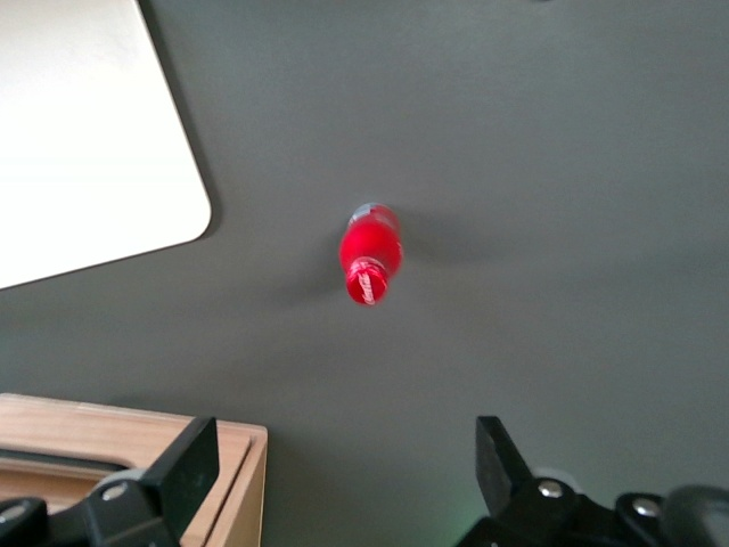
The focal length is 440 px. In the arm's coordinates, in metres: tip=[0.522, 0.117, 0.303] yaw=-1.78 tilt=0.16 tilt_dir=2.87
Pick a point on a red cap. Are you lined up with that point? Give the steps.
Red cap: pixel (366, 274)
Spot straight below the gripper: (357, 297)
Gap right in the picture ≈ 0.006 m
Gap up in the picture ≈ 0.015 m
Picture right, in the arm's axes = (cos(yaw), sin(yaw)) = (cos(-1.78), sin(-1.78)) = (-0.208, -0.978)
Picture up, in the arm's axes = (-sin(yaw), cos(yaw)) = (0.978, -0.208)
Move = gap right · picture right + gap up · picture up = 0.006 · (-0.208, -0.978) + 0.015 · (0.978, -0.208) = (0.013, -0.009) m
Goal = tip + move = (0.522, 0.117) + (0.013, -0.009) = (0.535, 0.108) m
Distance to move = √(0.013² + (-0.009)²) = 0.016 m
Lined up (within 0.02 m)? 0.016 < 0.02, so yes
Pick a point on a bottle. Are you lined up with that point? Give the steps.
Bottle: pixel (370, 250)
Spot straight below the gripper: (357, 297)
Gap right in the picture ≈ 0.009 m
Gap up in the picture ≈ 0.021 m
Picture right, in the arm's axes = (cos(yaw), sin(yaw)) = (cos(-1.78), sin(-1.78)) = (-0.208, -0.978)
Picture up, in the arm's axes = (-sin(yaw), cos(yaw)) = (0.978, -0.208)
Move = gap right · picture right + gap up · picture up = 0.009 · (-0.208, -0.978) + 0.021 · (0.978, -0.208) = (0.019, -0.013) m
Goal = tip + move = (0.522, 0.117) + (0.019, -0.013) = (0.541, 0.104) m
Distance to move = √(0.019² + (-0.013)²) = 0.023 m
Lined up (within 0.02 m)? 0.023 ≥ 0.02, so no
